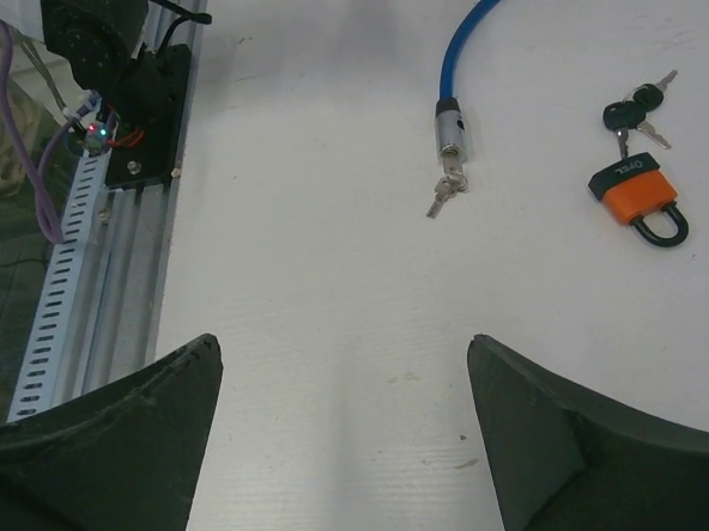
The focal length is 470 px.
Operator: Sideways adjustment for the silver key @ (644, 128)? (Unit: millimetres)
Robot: 241mm to the right.
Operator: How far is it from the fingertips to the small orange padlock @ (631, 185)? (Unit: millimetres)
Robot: Approximately 292mm.
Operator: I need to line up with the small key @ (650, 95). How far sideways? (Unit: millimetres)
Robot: 251mm to the right or so.
